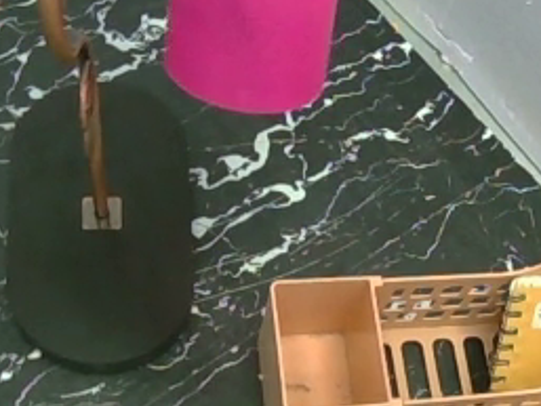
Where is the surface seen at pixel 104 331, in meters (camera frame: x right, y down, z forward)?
(-0.106, 0.084, 0.549)

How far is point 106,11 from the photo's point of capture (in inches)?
27.82

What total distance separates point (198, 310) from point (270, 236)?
79 mm

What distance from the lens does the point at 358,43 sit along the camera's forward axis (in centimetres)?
72.5

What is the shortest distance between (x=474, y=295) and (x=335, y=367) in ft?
0.355

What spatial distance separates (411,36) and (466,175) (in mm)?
143

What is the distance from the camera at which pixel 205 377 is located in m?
0.559

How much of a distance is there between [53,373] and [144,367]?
5.7cm

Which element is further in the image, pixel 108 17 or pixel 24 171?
pixel 108 17

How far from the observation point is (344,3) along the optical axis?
2.444 ft

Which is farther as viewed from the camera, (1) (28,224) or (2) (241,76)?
(1) (28,224)

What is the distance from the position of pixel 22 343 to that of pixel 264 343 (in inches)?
6.23

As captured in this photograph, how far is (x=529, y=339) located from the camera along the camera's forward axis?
1.742ft

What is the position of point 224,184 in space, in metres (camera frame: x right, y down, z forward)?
(-0.033, -0.013, 0.638)

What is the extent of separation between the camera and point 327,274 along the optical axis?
609 mm

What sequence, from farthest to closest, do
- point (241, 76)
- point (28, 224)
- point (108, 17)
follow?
point (108, 17) → point (28, 224) → point (241, 76)

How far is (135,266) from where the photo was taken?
57.4cm

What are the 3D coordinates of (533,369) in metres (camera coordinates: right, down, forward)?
(0.179, 0.112, 0.539)

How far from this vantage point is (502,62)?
27.25 inches

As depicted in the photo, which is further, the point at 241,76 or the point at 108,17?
the point at 108,17

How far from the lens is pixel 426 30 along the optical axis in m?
0.738

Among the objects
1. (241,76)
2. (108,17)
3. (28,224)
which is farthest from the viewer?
(108,17)

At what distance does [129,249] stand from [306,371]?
0.145 meters
